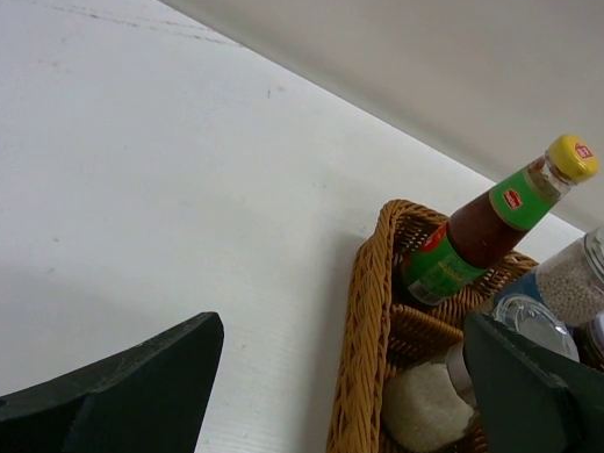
* **the sauce bottle seen at (488, 225) lateral offset from jaws:** Right: 101 mm.
* **fingers to the sauce bottle seen at (488, 225) forward along the tool axis:** 152 mm.
* **distance camera to the jar seen at (599, 272):** 321 mm.
